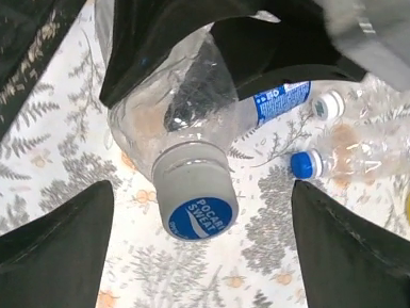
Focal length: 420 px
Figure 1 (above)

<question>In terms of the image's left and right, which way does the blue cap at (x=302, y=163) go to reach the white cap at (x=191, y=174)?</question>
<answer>left</answer>
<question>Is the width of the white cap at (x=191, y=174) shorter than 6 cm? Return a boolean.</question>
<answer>true</answer>
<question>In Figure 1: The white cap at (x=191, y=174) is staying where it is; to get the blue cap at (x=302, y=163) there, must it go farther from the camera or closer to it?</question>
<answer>closer</answer>
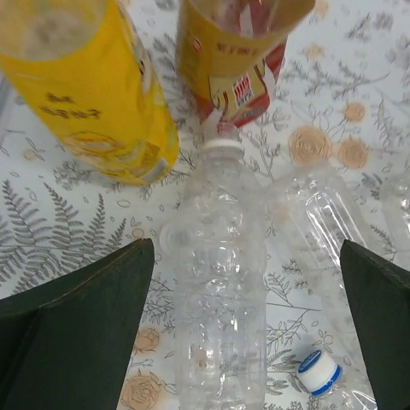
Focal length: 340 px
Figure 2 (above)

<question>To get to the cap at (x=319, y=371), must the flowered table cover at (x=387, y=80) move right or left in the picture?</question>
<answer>left</answer>
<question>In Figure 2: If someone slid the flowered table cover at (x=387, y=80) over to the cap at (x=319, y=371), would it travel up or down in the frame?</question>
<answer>down</answer>
